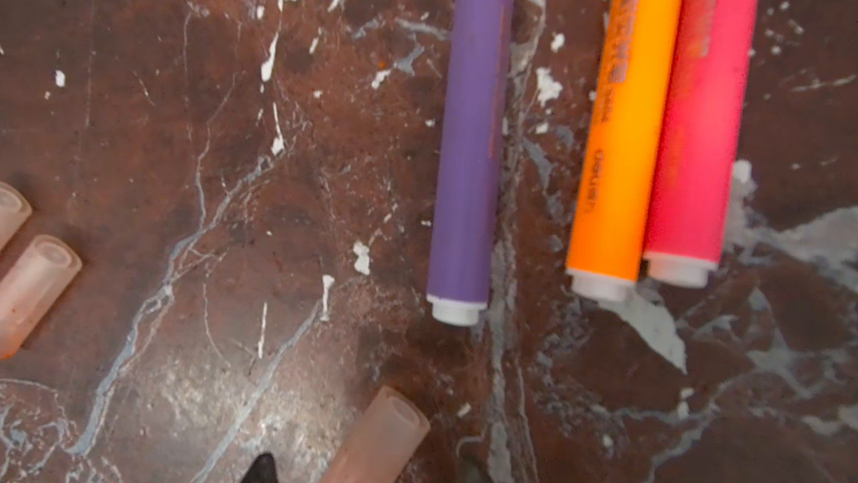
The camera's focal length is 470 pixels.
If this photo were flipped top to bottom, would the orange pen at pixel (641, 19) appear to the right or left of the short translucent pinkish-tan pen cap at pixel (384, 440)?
right
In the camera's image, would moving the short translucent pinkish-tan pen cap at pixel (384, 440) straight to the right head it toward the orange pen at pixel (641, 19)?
yes
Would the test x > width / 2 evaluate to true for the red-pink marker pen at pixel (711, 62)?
yes
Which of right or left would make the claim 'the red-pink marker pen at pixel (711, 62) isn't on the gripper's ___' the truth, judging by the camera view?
left
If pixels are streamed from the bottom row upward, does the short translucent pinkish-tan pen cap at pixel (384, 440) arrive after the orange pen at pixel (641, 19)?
no
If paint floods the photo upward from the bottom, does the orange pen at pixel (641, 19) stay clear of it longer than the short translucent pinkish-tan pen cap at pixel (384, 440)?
yes
